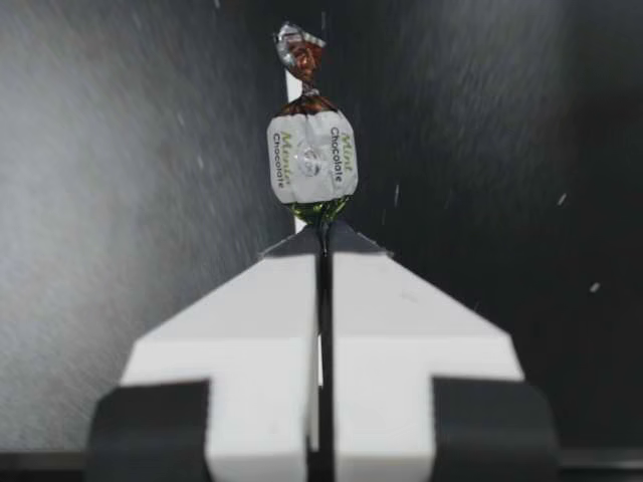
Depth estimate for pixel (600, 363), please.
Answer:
282 mm.
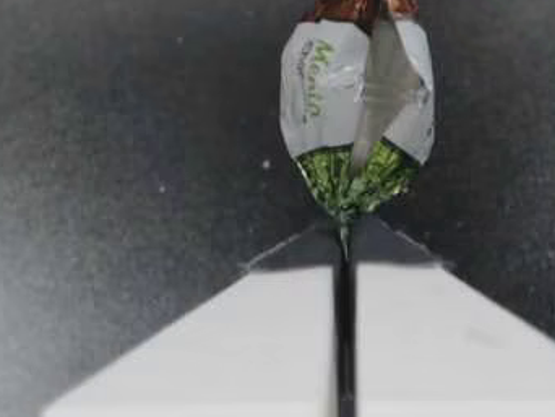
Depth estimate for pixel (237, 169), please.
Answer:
380 mm.
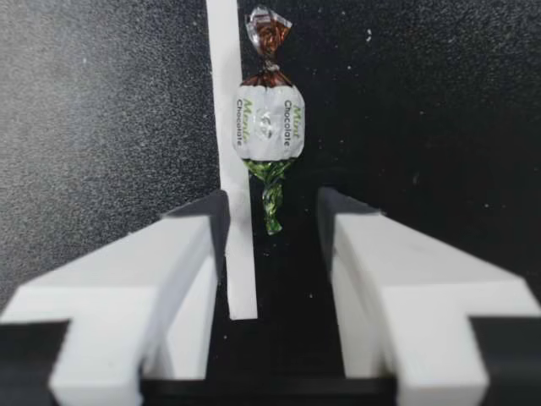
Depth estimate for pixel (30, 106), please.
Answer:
165 mm.
